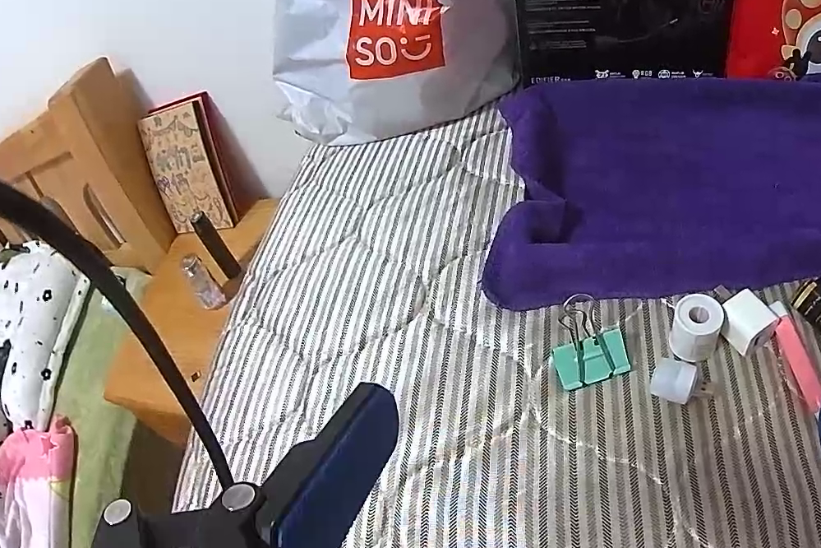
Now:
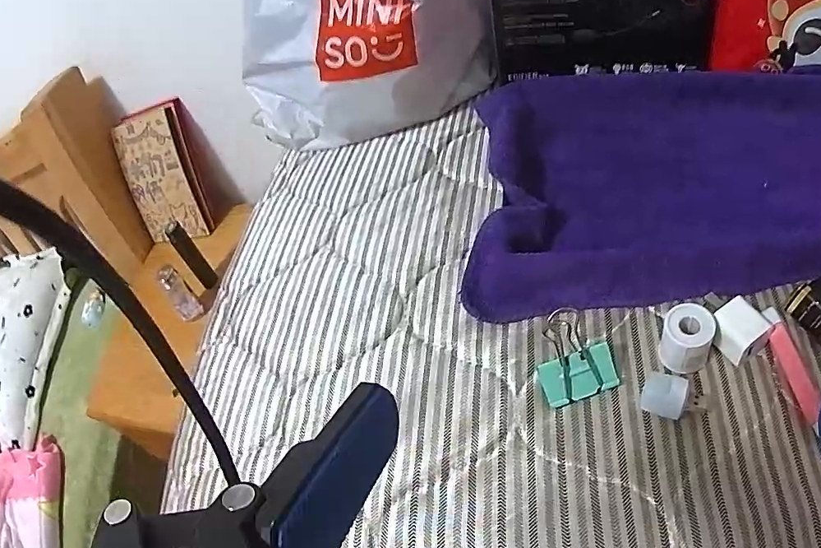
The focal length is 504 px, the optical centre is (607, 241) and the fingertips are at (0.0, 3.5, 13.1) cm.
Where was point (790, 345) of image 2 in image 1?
[795, 338]
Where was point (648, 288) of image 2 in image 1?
[660, 281]
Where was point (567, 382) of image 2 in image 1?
[580, 365]
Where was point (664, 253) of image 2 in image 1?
[677, 248]
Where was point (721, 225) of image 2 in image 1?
[733, 224]
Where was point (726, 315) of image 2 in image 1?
[734, 306]
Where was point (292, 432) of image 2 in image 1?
[313, 408]
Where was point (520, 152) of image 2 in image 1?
[542, 151]
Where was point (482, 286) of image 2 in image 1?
[502, 275]
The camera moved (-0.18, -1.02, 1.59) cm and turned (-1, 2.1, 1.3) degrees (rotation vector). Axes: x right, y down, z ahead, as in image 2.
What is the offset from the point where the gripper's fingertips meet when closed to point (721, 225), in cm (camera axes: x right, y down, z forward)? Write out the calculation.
Same point in image 1: (733, 224)
Lens distortion: too large to triangulate
Depth ≈ 35.2 cm
Right of the camera ≈ 8.2 cm
Down from the camera ≈ -1.1 cm
Offset = (right, down, depth) - fingertips = (8.2, -1.1, 35.2) - (0.0, 3.5, 13.1) = (8.2, -4.6, 22.1) cm
Is that point where the fingertips would close? no
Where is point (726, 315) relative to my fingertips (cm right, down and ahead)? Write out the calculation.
Same point in image 1: (734, 306)
Lens distortion: small
Corrected for the turn = (734, 306) rotated by (1, -2.1, -1.3) degrees = (716, 294)
Disparity in y = 294 - 315 = -21 px
Pixels from centre = 294 - 241 = 53 px
Depth = (focal length · move down - pixels from centre · move ahead) / disparity = (504 · (-1.02) - 53 · 1.59) / (-21) = (-514.08 - 84.27) / (-21) = -598.35 / (-21) = 28.5 cm
Right of the camera ≈ 6.9 cm
Down from the camera ≈ 4.3 cm
Offset = (right, down, depth) - fingertips = (6.9, 4.3, 28.5) - (0.0, 3.5, 13.1) = (6.9, 0.8, 15.4) cm
Is that point where the fingertips would close? no
